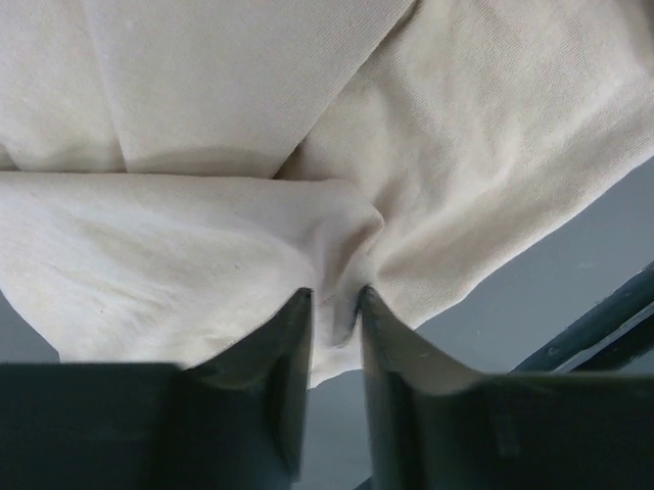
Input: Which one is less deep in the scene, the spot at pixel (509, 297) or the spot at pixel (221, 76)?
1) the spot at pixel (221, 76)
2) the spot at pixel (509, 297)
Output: 1
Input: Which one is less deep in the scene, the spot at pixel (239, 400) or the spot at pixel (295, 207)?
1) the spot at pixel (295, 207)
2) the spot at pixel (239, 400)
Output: 2
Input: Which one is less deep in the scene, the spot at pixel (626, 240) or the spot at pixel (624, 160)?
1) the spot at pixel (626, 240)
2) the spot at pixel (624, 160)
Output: 2
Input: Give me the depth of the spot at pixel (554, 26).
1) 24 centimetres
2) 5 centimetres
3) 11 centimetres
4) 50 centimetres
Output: 3
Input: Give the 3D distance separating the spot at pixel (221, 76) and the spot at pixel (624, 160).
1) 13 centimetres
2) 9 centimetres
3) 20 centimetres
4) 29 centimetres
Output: 1
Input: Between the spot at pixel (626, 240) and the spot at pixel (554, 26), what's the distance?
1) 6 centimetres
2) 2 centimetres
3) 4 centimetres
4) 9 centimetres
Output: 4
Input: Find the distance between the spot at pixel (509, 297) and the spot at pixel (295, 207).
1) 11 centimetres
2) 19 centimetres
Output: 1
